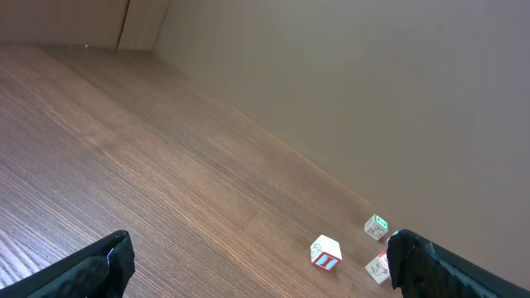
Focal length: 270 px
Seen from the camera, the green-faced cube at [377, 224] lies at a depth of 19 in.
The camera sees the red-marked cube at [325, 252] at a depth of 14 in.
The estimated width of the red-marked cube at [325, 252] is 2 in.
